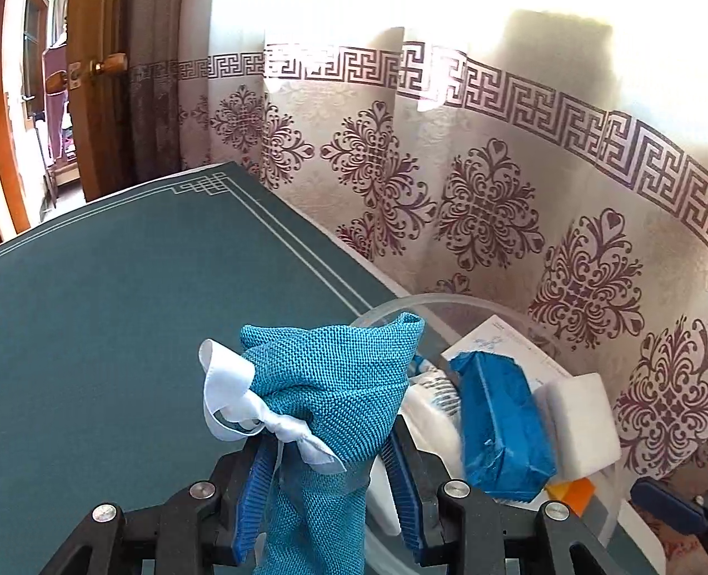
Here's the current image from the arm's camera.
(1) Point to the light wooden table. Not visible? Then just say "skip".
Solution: skip
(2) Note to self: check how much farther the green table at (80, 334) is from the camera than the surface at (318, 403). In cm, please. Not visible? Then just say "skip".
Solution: About 12.7 cm.
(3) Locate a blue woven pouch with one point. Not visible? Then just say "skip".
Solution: (330, 423)
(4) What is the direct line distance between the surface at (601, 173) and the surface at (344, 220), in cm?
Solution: Somewhere around 35.8 cm.
